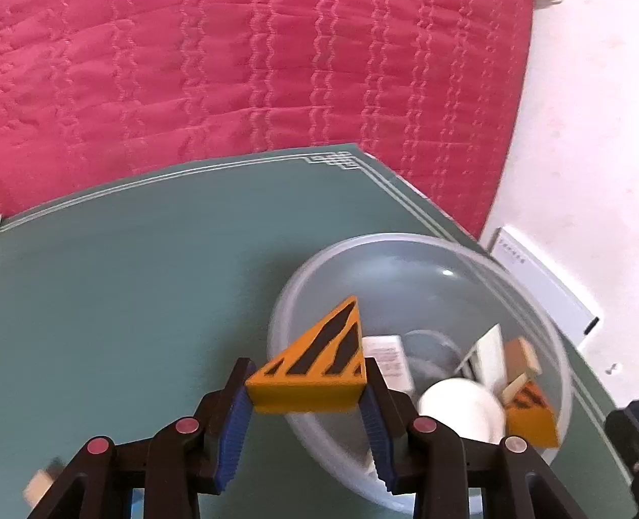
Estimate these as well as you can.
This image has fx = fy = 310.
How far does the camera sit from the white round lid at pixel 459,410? 0.16 meters.
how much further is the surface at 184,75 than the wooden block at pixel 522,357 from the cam 0.17 meters.
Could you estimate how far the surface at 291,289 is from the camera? 0.21 meters.
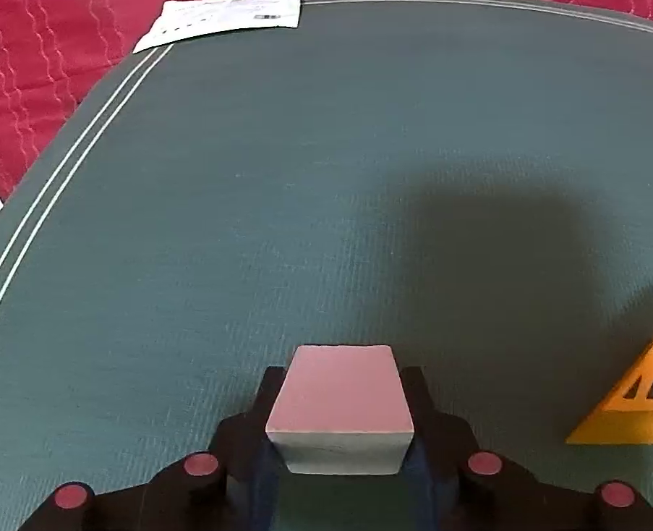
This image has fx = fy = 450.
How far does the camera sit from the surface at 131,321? 0.16 meters.
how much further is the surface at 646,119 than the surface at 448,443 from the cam 0.13 meters.
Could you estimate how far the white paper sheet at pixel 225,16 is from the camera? 0.34 meters.
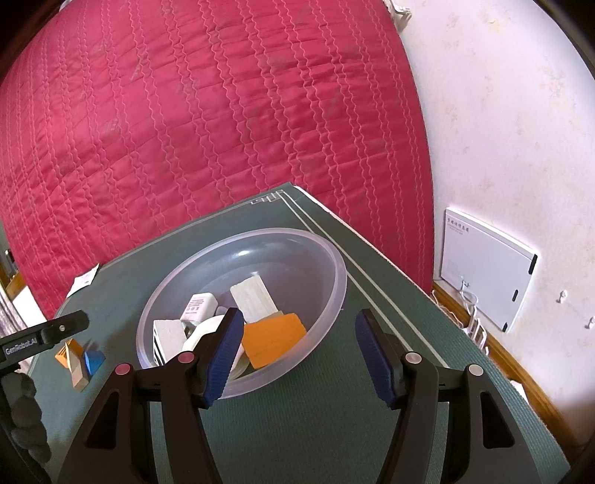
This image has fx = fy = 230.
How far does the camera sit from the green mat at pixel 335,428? 0.11 meters.
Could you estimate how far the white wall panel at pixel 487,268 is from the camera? 0.57 meters.
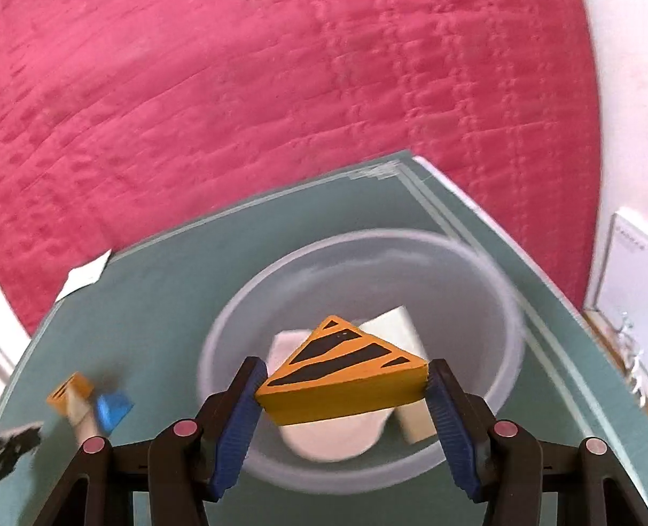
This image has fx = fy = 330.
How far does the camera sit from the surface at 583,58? 0.43 meters.
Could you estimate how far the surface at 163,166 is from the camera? 0.55 meters.
